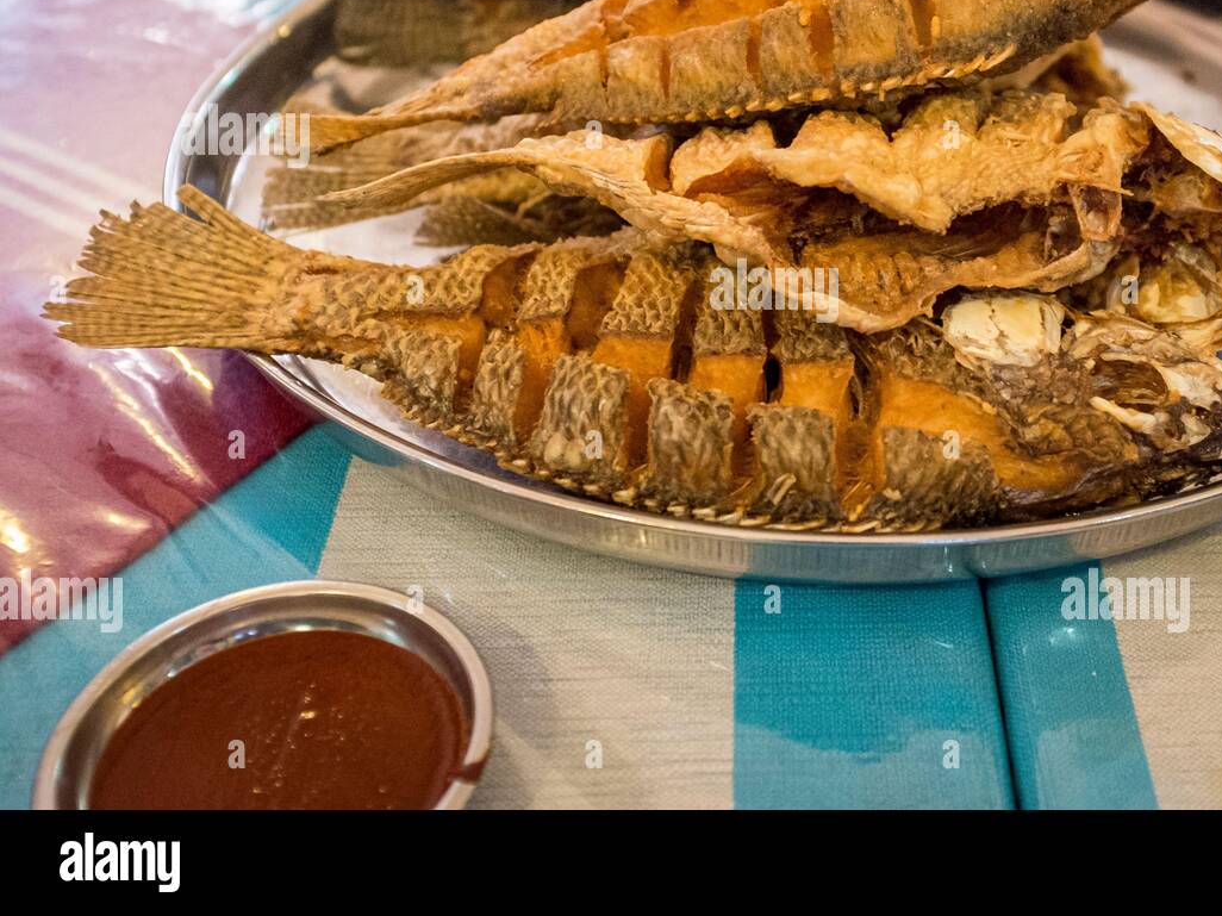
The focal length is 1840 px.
**Question:** From this vantage point, how far off is pixel [911, 367]?
**Answer:** 427 millimetres

**Question:** Between the small sauce bowl at [249, 627] and pixel [911, 367], what's the distance?
**Answer:** 159 millimetres

**Question:** Please tell me the depth of the small sauce bowl as seen from the camera.
**Answer:** 403 millimetres

**Question:** Estimate the real-world distance between pixel [971, 704] and pixel [315, 606].
**Answer:** 148 millimetres

**Question:** Find the depth of pixel [971, 704].
**Answer:** 417 millimetres

